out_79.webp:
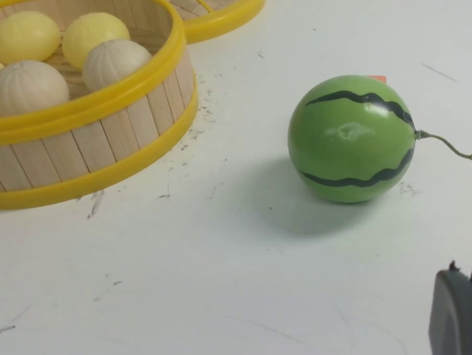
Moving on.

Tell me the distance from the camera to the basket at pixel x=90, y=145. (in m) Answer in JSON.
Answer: {"estimate_m": 0.321}
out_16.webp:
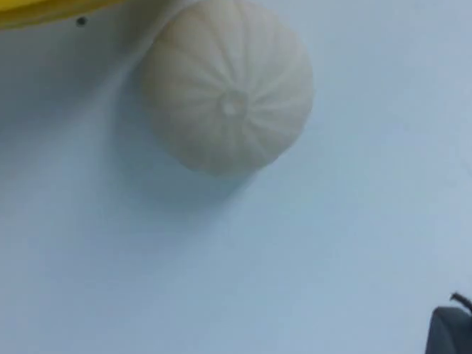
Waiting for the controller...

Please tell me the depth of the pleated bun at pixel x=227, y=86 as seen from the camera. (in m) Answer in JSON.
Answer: {"estimate_m": 0.185}
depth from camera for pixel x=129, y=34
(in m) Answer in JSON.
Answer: {"estimate_m": 0.214}
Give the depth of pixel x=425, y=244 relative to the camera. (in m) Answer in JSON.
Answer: {"estimate_m": 0.240}
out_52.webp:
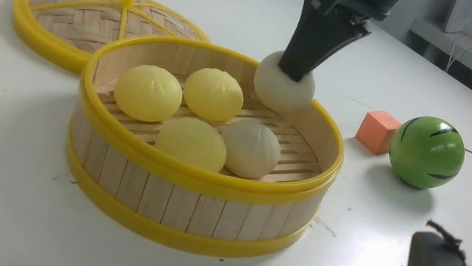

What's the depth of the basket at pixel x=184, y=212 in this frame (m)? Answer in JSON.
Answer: {"estimate_m": 0.357}
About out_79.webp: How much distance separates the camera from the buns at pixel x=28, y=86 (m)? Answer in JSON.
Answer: {"estimate_m": 0.342}
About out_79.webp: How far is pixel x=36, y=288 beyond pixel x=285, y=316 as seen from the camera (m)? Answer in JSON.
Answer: {"estimate_m": 0.039}
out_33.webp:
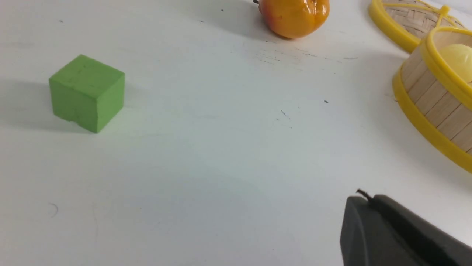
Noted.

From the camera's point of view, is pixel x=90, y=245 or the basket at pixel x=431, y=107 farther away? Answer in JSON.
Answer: {"estimate": "basket at pixel x=431, y=107"}
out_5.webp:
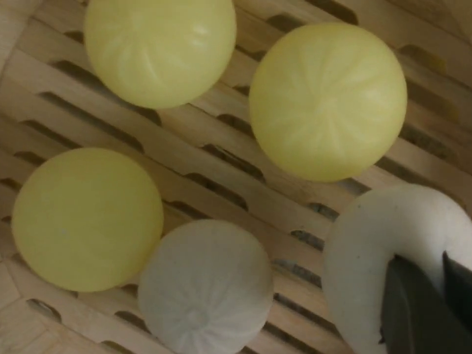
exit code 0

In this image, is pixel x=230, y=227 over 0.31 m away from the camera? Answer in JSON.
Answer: {"estimate": false}
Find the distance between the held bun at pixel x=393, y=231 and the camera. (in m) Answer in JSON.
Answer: {"estimate_m": 0.111}
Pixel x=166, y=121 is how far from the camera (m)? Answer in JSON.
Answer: {"estimate_m": 0.190}
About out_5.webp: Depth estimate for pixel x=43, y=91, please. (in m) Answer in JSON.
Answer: {"estimate_m": 0.192}
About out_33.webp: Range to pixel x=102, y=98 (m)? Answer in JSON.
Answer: {"estimate_m": 0.225}
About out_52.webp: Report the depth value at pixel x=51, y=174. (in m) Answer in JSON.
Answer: {"estimate_m": 0.388}
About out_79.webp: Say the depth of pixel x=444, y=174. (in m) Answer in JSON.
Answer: {"estimate_m": 0.309}
